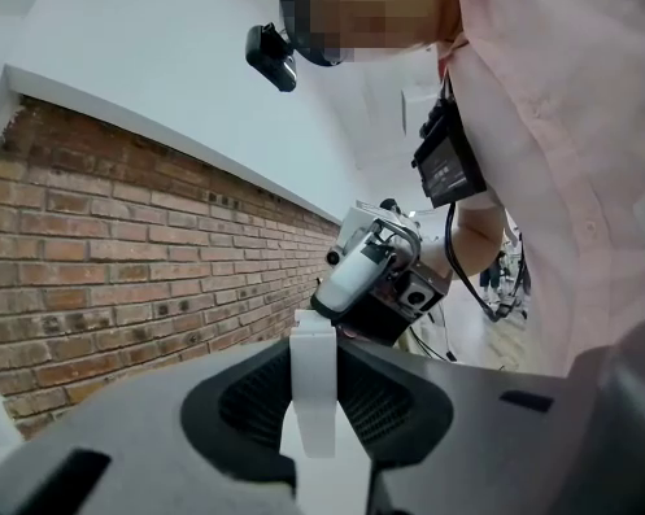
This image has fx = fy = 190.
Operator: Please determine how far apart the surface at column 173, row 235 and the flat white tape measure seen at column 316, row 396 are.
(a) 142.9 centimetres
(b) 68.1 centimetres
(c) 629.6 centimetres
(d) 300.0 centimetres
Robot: b
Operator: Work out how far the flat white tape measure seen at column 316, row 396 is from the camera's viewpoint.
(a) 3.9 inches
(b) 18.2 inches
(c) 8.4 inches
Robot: a
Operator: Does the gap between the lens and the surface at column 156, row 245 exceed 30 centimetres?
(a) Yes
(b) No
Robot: a
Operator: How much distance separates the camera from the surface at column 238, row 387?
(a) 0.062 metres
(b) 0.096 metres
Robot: a
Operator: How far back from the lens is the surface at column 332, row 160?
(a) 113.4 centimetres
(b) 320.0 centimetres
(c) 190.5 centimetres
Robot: c
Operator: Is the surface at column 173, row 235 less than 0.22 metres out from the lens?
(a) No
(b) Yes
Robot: a
